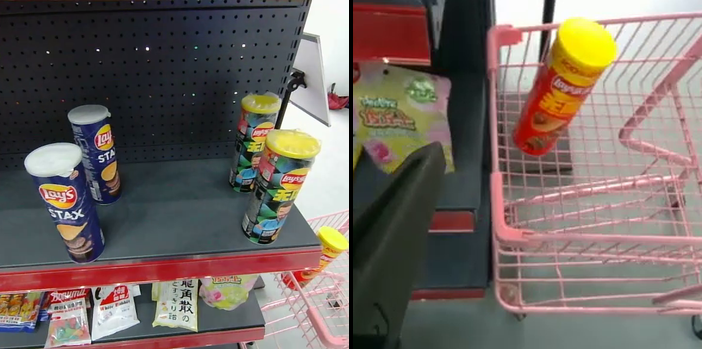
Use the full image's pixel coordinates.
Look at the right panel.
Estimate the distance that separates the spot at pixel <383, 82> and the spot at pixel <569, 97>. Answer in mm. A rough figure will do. 248 mm
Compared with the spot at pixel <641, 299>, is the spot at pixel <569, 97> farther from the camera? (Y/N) N
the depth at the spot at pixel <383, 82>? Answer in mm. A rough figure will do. 531 mm
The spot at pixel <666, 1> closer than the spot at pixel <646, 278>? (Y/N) N
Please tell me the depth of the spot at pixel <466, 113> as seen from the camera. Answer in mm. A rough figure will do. 707 mm
